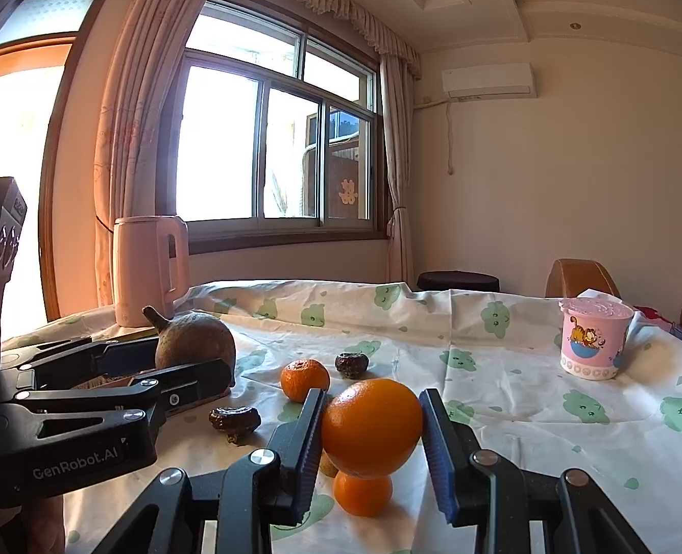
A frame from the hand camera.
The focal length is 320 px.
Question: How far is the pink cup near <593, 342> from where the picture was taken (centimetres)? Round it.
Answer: 26

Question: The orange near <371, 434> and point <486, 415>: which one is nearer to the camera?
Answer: orange near <371, 434>

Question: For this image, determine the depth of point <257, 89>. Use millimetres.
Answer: 1590

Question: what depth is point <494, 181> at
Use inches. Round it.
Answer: 88

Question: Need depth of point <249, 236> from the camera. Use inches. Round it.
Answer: 62

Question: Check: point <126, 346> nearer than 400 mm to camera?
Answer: Yes.

